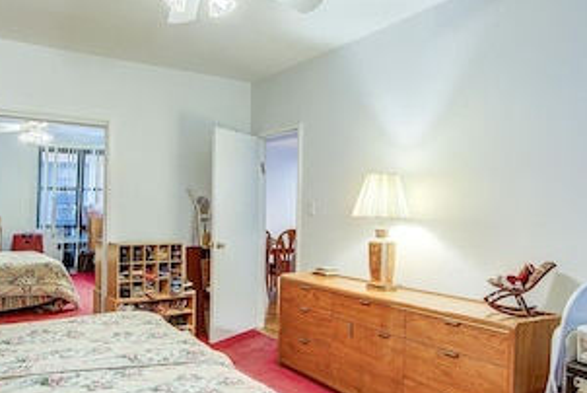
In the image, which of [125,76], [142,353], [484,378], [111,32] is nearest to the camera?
[142,353]

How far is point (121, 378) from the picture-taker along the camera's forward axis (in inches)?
67.5

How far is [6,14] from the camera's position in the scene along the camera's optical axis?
3.37m

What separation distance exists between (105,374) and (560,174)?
2.38m

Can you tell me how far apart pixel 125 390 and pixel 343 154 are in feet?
9.30

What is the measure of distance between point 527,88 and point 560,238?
32.6 inches

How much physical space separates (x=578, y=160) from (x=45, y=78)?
3.83 meters

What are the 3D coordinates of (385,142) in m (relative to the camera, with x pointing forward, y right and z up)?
(3.70, 0.65, 0.37)

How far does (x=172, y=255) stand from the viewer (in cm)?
447

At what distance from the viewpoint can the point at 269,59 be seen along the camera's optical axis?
4.44 m

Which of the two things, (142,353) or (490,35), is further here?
(490,35)

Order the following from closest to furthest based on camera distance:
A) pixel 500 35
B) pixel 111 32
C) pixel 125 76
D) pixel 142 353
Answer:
pixel 142 353 → pixel 500 35 → pixel 111 32 → pixel 125 76

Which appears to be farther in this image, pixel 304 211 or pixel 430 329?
pixel 304 211

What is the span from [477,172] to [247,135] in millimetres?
2492

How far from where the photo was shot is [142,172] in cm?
455

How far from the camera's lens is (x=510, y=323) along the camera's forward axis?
7.68ft

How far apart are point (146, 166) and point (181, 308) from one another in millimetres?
1337

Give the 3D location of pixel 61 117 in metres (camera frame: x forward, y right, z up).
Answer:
(4.12, -1.94, 0.65)

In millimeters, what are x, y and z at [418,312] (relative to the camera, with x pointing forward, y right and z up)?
(2782, 683, -647)

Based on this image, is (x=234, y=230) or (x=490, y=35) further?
(x=234, y=230)

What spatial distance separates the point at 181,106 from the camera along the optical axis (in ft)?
15.7

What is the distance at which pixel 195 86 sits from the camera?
16.0 ft

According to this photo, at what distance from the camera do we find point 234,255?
466 centimetres
